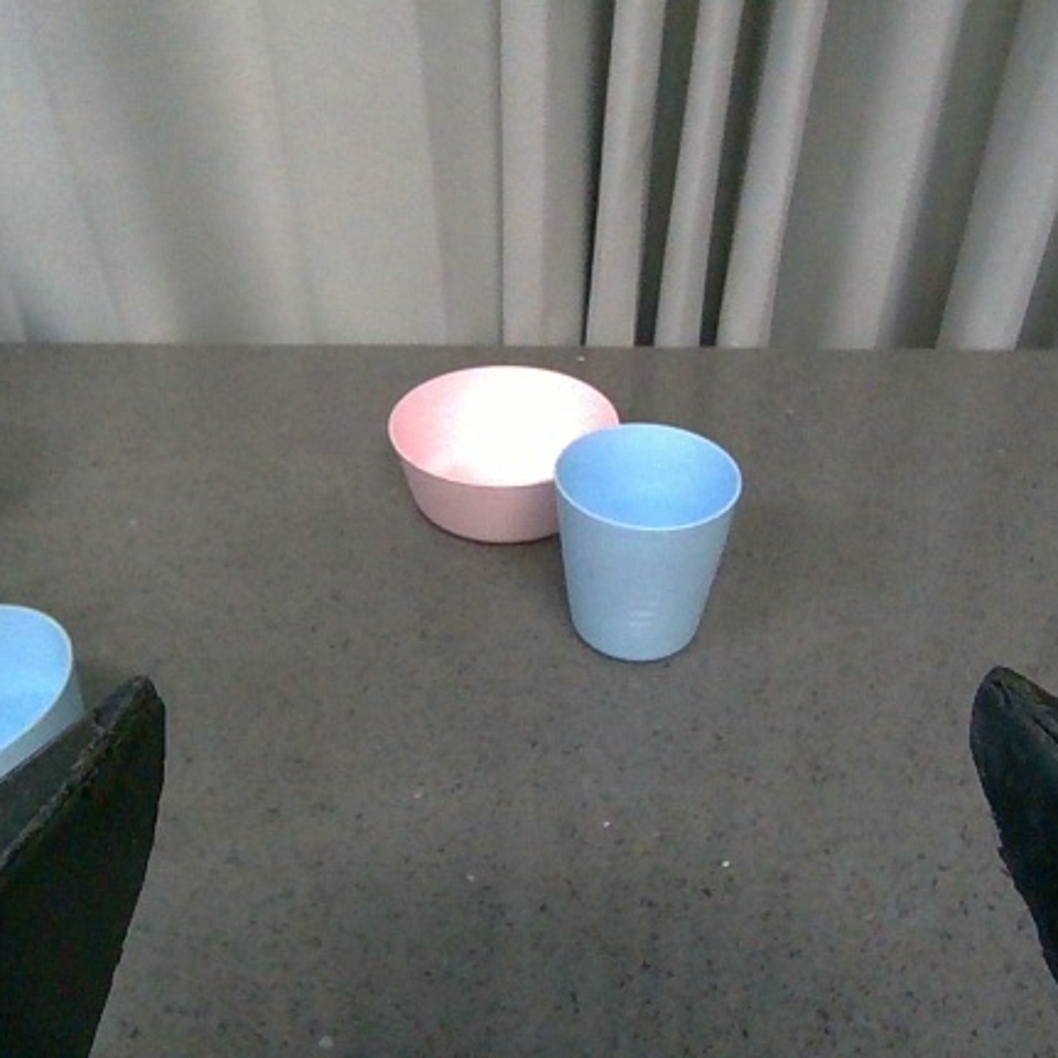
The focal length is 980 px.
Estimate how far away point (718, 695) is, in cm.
40.7
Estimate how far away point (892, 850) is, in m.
0.346
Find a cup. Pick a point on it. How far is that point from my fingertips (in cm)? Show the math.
Where the fingertips would meet: pixel (560, 700), depth ~ 10.0 cm
Cup: pixel (649, 492), depth ~ 44.2 cm
Forward = object depth - fingertip depth = 44.2 - 10.0 = 34.2 cm
Right of the fingertips ~ 6.7 cm
Down from the fingertips ~ -1.7 cm
Straight-line distance = sqrt(forward**2 + right**2 + down**2) = sqrt(34.2**2 + 6.7**2 + (-1.7)**2) = 34.9 cm
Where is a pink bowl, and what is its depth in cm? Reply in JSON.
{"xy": [479, 433], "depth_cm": 56.1}
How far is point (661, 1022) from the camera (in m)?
0.299
